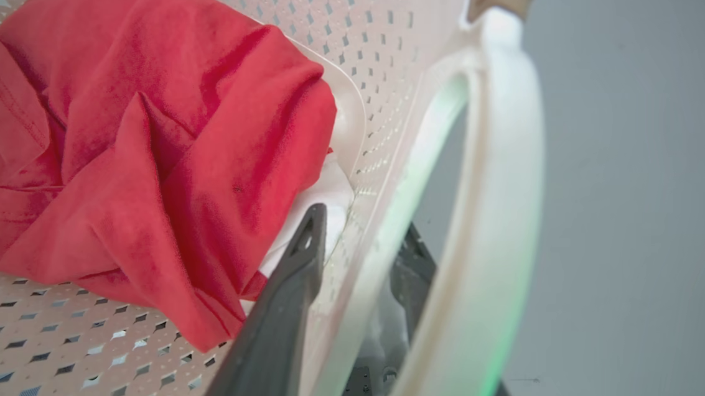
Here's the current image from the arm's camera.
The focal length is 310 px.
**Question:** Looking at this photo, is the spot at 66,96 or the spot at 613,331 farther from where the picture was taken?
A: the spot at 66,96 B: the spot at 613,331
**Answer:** B

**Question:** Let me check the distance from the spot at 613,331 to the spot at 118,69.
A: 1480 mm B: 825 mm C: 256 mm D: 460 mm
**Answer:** D

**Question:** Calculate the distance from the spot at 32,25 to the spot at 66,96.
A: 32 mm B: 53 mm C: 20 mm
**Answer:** B

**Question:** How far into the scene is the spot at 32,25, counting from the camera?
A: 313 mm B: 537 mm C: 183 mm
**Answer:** C

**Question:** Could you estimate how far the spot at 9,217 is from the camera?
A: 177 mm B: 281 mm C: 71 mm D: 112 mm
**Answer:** A

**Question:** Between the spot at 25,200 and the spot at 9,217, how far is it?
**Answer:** 13 mm

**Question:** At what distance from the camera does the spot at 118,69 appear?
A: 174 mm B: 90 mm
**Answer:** A

